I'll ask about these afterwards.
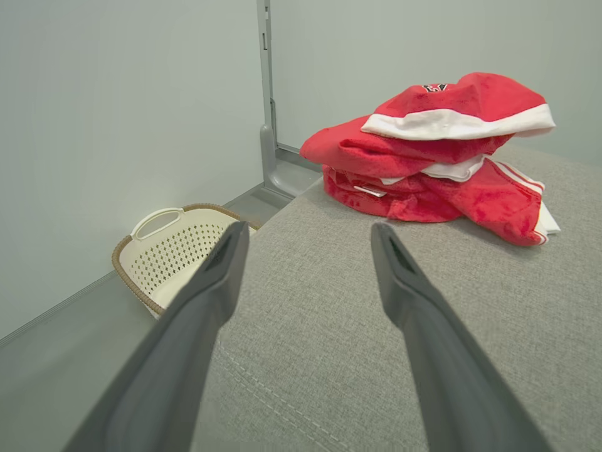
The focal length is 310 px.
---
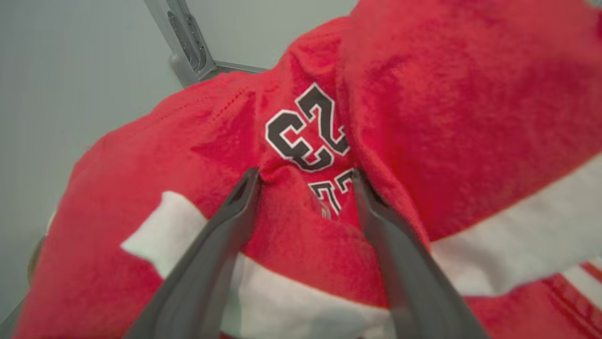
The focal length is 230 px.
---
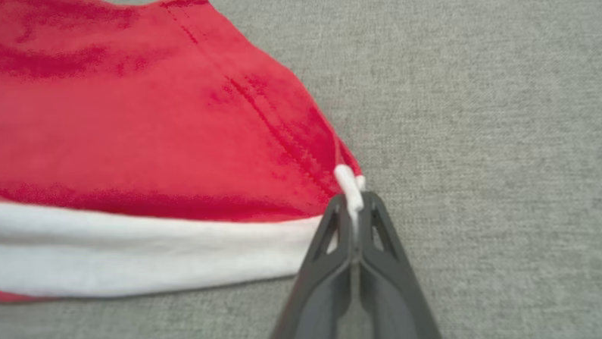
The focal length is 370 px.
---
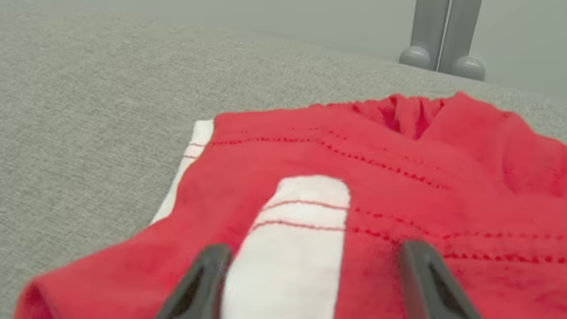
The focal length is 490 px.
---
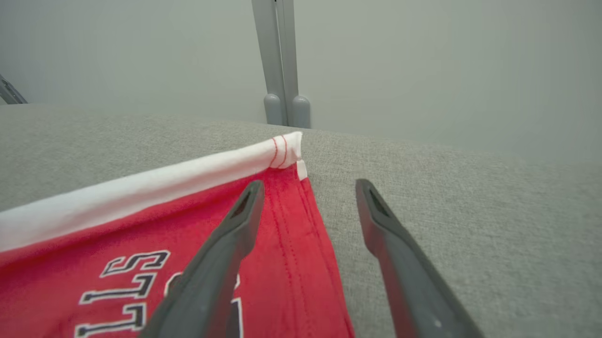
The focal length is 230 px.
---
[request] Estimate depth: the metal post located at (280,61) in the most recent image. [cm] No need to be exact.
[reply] 45 centimetres from the camera.
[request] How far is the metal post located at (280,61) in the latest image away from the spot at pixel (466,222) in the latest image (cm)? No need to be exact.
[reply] Roughly 42 centimetres in a straight line.
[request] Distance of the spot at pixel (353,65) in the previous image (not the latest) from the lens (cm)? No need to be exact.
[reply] I'd estimate 31 centimetres.
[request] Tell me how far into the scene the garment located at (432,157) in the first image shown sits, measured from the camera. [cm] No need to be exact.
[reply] I'd say 28 centimetres.
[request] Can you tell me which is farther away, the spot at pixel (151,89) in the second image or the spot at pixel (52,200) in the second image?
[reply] The more distant is the spot at pixel (151,89) in the second image.
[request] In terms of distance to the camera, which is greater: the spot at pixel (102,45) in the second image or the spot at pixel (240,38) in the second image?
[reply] I'd go with the spot at pixel (240,38) in the second image.
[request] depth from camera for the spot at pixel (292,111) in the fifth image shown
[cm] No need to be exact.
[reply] The camera is 52 centimetres from the spot at pixel (292,111) in the fifth image shown.
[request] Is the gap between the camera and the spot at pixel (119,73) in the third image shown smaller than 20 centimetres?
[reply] Yes.
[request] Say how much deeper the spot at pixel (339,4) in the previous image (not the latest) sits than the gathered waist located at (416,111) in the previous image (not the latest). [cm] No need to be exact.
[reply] Roughly 47 centimetres farther from the camera.
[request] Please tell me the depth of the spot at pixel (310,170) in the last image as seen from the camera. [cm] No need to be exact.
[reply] About 18 centimetres from the camera.
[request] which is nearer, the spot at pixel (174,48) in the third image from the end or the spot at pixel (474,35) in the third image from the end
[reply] Pretty sure it's the spot at pixel (474,35) in the third image from the end.
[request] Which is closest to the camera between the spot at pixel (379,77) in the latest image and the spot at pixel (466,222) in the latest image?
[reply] Closer: the spot at pixel (466,222) in the latest image
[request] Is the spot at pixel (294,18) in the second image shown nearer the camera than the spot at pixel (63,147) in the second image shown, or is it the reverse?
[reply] The nearer one is the spot at pixel (63,147) in the second image shown.
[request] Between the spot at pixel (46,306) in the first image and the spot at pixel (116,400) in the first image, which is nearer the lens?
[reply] The spot at pixel (116,400) in the first image, I think.
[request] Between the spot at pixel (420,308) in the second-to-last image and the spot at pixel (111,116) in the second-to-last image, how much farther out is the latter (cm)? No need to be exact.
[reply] It's 17 centimetres deeper.
